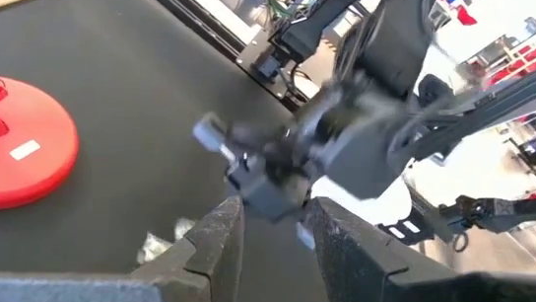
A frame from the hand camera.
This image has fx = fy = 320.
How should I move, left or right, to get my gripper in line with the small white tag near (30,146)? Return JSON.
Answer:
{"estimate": "left"}
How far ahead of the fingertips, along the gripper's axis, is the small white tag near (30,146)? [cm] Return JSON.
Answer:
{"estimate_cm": 21.4}
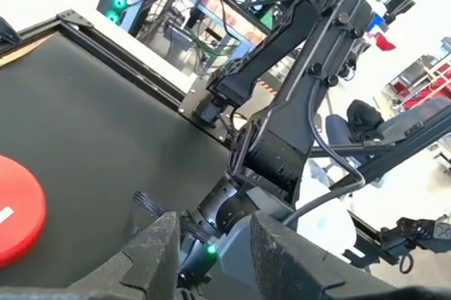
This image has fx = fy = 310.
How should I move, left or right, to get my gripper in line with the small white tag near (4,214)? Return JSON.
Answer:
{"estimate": "left"}
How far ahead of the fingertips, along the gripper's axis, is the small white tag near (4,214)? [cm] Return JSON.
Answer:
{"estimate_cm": 21.4}
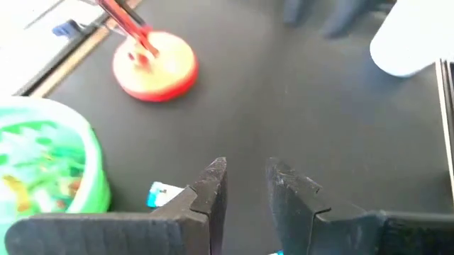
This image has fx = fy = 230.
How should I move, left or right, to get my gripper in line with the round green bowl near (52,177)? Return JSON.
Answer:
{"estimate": "left"}
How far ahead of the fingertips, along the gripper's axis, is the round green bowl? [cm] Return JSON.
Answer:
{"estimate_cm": 13.5}
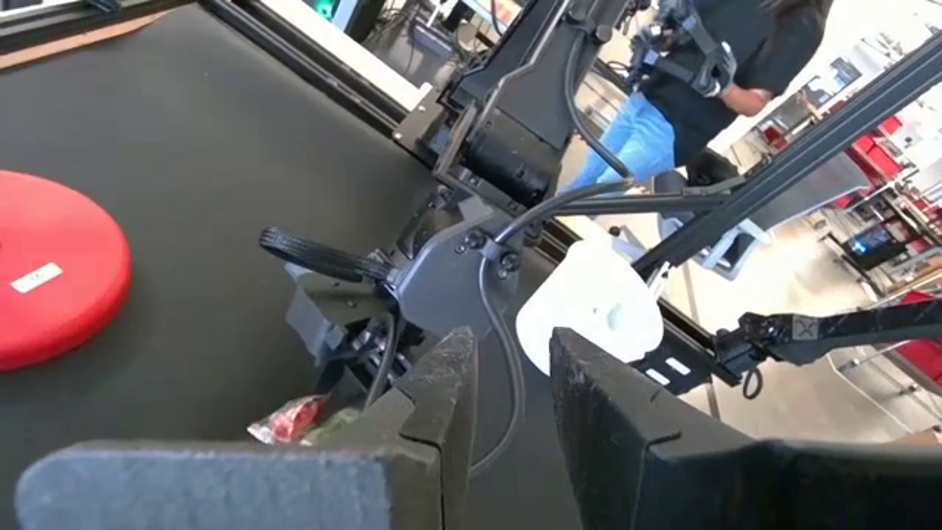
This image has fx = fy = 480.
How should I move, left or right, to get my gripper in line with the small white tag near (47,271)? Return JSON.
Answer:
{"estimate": "left"}
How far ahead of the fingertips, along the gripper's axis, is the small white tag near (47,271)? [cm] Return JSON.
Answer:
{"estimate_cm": 19.8}
